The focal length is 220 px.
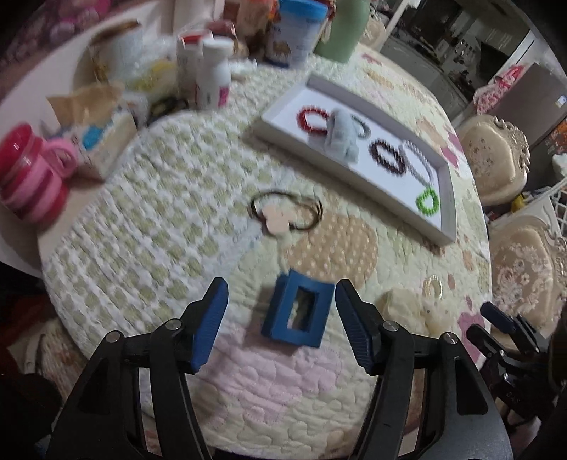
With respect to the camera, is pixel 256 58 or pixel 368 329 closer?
pixel 368 329

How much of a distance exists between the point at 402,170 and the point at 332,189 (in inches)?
6.03

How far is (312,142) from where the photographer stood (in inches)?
11.47

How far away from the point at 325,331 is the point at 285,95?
12.68 inches

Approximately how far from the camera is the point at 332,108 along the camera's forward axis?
346 mm

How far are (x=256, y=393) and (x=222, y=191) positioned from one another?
211 millimetres

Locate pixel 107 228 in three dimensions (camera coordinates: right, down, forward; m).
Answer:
(-0.186, -0.003, 0.182)

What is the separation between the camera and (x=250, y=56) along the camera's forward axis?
38.0 centimetres

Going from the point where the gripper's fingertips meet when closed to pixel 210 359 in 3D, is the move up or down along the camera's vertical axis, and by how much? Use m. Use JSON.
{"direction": "down", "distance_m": 0.081}

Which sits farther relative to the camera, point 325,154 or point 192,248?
point 325,154

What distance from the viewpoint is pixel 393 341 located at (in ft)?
0.21

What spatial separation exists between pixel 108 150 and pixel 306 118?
288mm

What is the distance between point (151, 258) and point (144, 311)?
0.173ft

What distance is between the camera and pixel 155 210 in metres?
0.20

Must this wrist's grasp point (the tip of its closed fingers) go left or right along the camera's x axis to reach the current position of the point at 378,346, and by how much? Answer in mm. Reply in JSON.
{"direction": "right", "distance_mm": 37}

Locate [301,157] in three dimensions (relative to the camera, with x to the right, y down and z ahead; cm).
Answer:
(2.8, -9.6, 27.2)

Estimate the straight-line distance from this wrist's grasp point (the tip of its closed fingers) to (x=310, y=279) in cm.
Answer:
7.2

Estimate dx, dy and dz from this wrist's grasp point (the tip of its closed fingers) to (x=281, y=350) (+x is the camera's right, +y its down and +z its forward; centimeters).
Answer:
(0.2, 7.9, 5.4)

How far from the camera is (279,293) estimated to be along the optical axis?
0.18 m

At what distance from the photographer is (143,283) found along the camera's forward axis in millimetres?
175

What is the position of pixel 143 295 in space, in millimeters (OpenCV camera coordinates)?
(-129, 61, 171)

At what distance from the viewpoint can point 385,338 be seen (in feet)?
0.23

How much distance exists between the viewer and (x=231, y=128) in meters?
0.27

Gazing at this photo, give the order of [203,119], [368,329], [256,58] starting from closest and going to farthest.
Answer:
[368,329], [203,119], [256,58]

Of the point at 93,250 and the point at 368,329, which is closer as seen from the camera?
the point at 368,329

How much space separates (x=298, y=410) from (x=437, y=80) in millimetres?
3976

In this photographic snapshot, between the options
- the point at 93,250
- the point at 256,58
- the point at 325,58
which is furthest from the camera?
the point at 325,58
